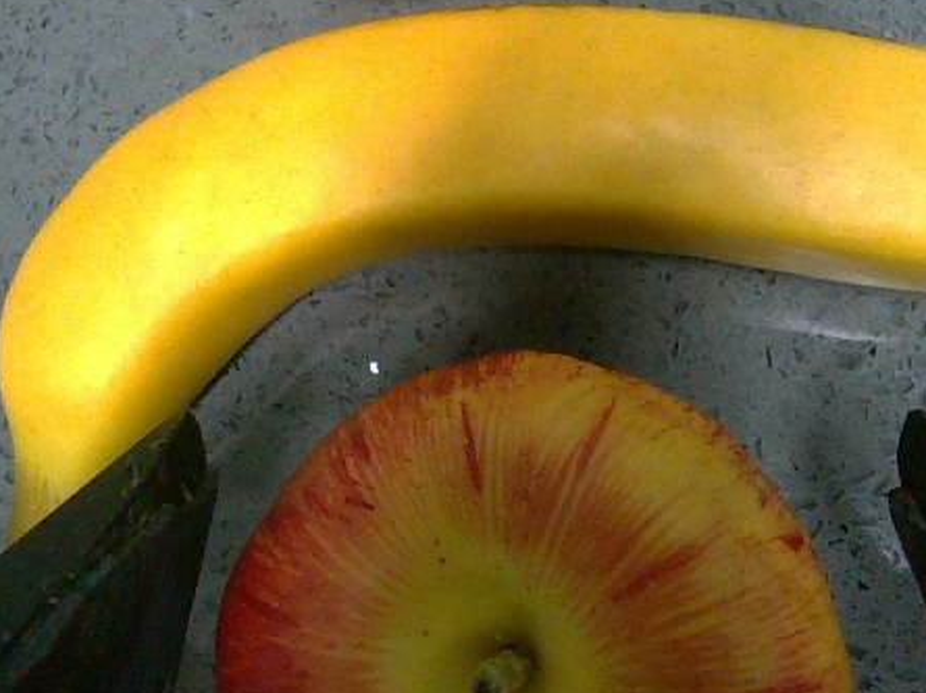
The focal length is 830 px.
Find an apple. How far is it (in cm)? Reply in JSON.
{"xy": [525, 569], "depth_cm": 7.5}
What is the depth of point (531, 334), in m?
0.151
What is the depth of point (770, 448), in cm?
13.9
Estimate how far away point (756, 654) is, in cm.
7.1
